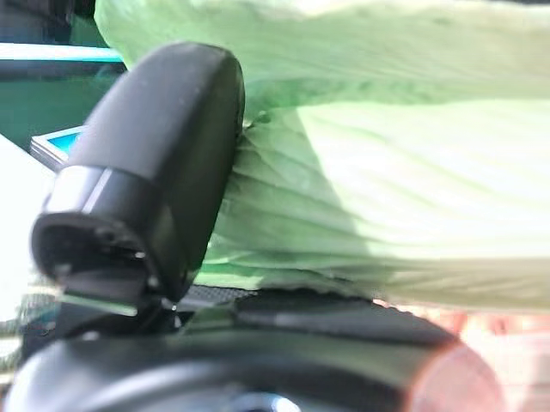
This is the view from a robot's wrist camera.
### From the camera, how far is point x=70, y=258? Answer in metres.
0.054

